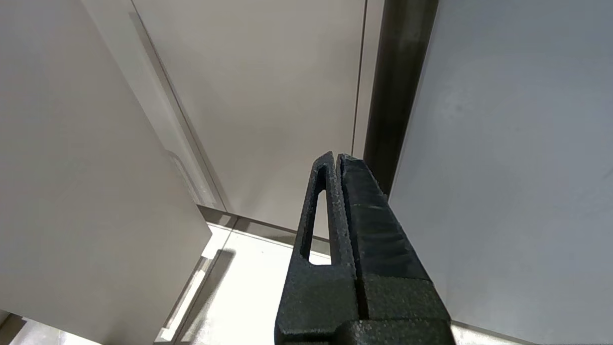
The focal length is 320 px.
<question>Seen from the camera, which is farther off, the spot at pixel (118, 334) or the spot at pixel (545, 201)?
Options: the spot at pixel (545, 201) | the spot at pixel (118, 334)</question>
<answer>the spot at pixel (118, 334)</answer>
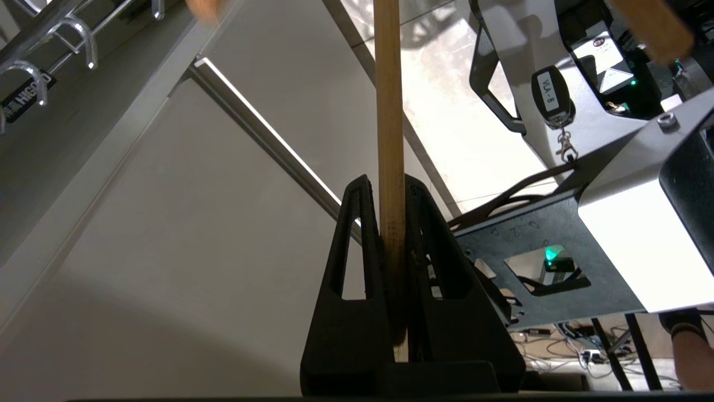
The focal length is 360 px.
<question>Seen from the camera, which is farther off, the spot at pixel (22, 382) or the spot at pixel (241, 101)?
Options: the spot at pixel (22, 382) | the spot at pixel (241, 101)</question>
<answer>the spot at pixel (241, 101)</answer>
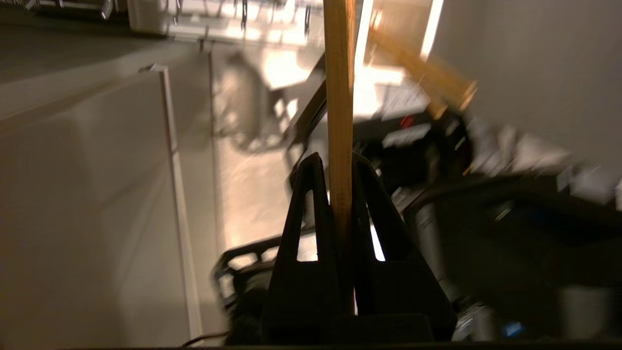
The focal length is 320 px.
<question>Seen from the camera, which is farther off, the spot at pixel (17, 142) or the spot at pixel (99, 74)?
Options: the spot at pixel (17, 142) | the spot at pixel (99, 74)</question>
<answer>the spot at pixel (99, 74)</answer>
